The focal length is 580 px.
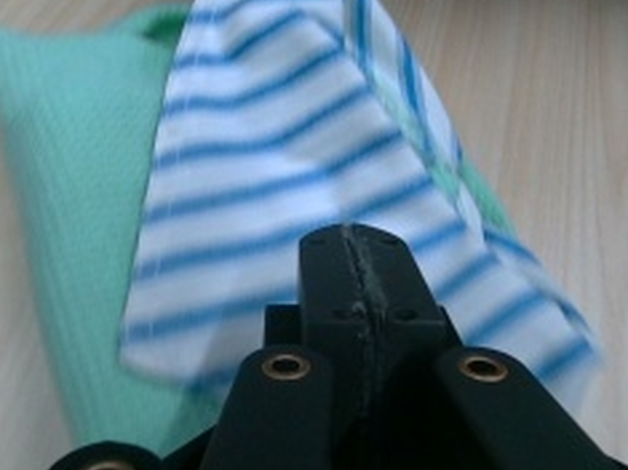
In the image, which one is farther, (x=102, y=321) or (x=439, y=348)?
(x=102, y=321)

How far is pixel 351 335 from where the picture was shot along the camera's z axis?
0.078 m

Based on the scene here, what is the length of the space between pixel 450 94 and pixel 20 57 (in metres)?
0.140

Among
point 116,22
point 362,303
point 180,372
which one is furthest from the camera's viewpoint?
point 116,22

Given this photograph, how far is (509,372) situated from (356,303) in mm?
22

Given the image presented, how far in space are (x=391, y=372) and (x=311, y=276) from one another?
2.0 cm

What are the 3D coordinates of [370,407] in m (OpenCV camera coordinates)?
(0.008, 0.023, 0.078)

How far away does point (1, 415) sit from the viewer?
136 millimetres

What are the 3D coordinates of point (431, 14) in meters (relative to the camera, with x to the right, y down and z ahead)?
(0.047, -0.088, 0.233)

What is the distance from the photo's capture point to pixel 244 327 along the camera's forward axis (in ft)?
0.422

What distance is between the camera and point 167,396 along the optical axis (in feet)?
0.373

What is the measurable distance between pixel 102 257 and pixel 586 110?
17.5 centimetres

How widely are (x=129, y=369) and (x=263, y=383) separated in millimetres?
62

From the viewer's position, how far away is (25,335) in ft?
0.482

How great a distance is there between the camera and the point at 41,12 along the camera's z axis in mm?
211

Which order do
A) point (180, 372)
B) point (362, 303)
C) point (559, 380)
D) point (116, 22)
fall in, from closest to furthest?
point (362, 303) < point (180, 372) < point (559, 380) < point (116, 22)

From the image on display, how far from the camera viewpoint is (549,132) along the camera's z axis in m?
0.205

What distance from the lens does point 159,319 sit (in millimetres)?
125

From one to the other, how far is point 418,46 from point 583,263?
3.96 inches

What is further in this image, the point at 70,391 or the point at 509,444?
the point at 70,391

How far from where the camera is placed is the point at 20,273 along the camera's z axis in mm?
155

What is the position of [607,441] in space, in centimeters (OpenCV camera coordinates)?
(7.5, 5.3, 15.0)

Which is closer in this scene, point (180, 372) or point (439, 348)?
point (439, 348)
